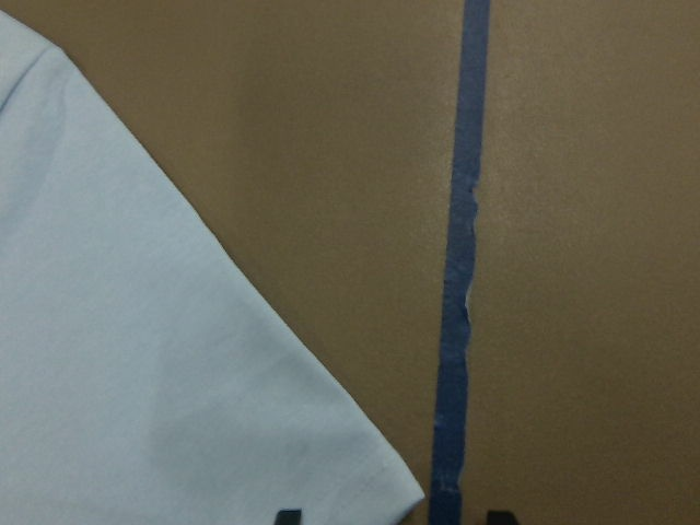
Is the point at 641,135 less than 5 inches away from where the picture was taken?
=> No.
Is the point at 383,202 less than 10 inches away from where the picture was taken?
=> Yes.
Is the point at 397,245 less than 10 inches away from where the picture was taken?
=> Yes.
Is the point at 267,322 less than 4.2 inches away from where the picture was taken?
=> No.
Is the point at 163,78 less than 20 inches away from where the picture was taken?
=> Yes.
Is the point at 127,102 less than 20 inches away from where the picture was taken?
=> Yes.
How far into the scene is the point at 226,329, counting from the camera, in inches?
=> 7.1 inches.
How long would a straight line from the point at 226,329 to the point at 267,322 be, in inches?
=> 0.6 inches.
